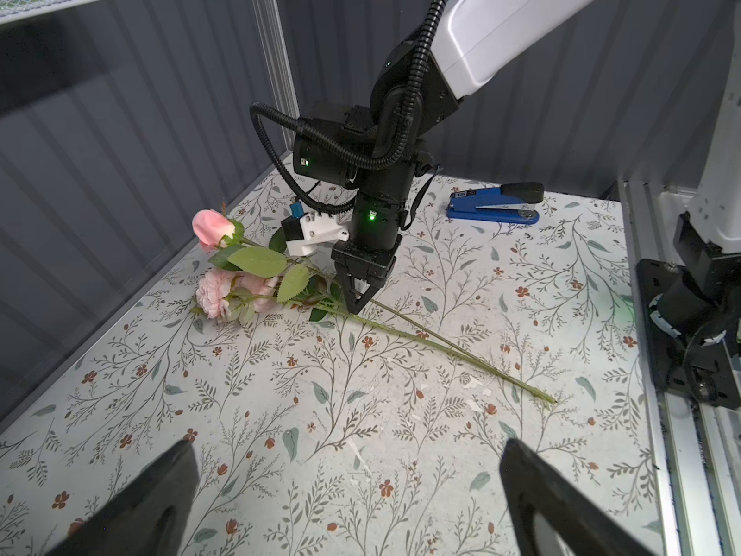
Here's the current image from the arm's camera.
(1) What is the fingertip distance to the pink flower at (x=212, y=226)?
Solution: 359 mm.
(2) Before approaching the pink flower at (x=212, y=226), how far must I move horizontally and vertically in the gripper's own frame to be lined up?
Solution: 169 mm left, 36 mm down.
